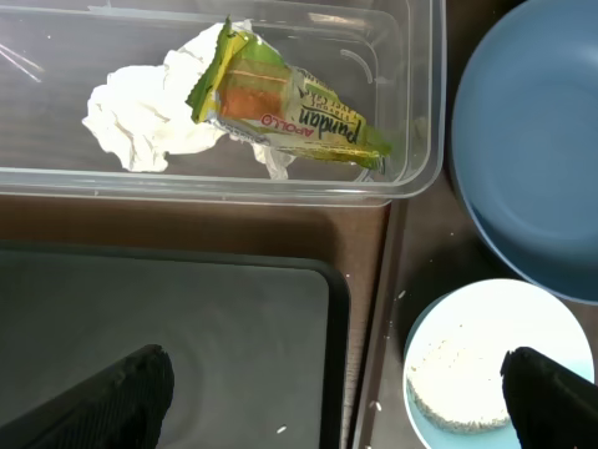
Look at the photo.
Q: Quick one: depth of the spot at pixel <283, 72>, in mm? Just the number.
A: 232
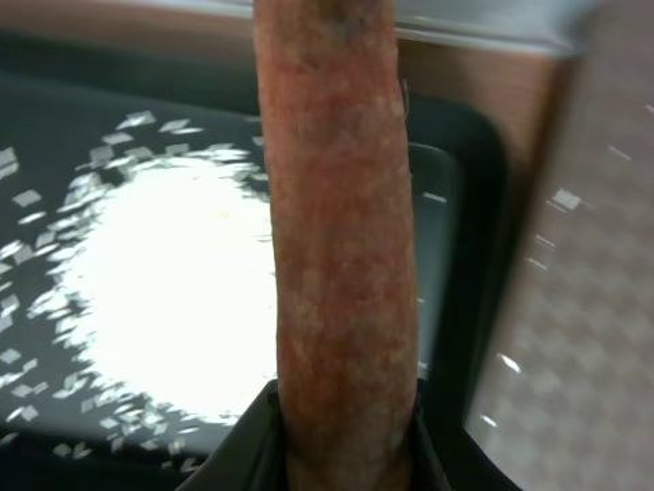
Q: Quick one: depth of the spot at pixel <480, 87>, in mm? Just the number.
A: 196
